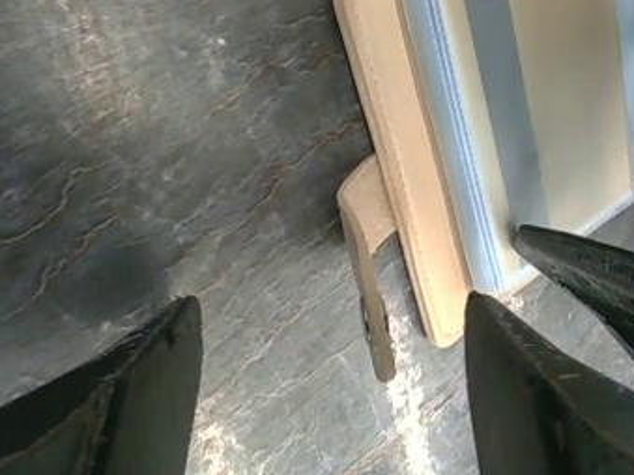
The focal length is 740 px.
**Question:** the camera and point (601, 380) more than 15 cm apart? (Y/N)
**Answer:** N.

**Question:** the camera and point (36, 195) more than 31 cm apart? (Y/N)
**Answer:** N.

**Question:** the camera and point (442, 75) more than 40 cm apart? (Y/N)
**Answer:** N.

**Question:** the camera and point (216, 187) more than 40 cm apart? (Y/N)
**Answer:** N.

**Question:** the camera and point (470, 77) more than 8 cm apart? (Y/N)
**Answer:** Y.

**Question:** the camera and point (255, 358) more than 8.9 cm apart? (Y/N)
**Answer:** Y.

